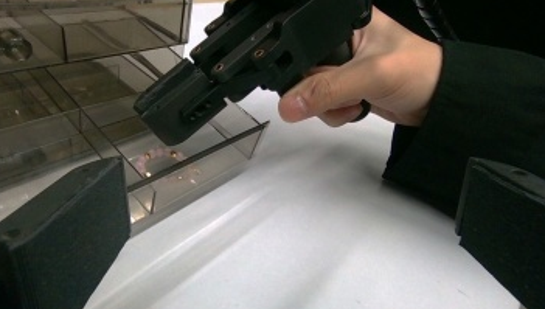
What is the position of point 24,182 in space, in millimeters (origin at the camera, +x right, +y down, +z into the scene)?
(-145, 16, 191)

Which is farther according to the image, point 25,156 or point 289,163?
point 289,163

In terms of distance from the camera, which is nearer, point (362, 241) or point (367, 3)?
point (367, 3)

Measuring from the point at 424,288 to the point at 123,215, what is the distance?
0.638 feet

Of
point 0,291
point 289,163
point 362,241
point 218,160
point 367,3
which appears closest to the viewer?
point 0,291

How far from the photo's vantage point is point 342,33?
6.78 inches

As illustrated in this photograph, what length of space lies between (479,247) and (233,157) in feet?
0.48

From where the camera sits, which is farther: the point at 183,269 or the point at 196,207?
the point at 196,207

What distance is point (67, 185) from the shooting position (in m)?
0.07

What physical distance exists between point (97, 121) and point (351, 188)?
18.8cm

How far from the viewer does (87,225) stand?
0.220ft

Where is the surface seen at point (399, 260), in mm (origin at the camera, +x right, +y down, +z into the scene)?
(83, 69, 223)

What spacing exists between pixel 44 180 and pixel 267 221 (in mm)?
138

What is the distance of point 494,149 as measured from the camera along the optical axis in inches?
8.29

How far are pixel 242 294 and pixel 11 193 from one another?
14.1 cm

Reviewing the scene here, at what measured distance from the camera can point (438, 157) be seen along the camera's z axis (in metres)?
0.23

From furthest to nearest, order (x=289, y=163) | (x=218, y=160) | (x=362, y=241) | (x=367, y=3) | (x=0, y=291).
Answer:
(x=289, y=163) → (x=362, y=241) → (x=218, y=160) → (x=367, y=3) → (x=0, y=291)

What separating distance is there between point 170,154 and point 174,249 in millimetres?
78

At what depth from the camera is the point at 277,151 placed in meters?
0.28

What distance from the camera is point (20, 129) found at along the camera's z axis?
17.3 centimetres

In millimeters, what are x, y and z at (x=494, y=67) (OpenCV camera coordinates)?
(136, -53, 208)

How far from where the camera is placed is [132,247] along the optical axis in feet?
0.59

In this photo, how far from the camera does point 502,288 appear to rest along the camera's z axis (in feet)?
0.74
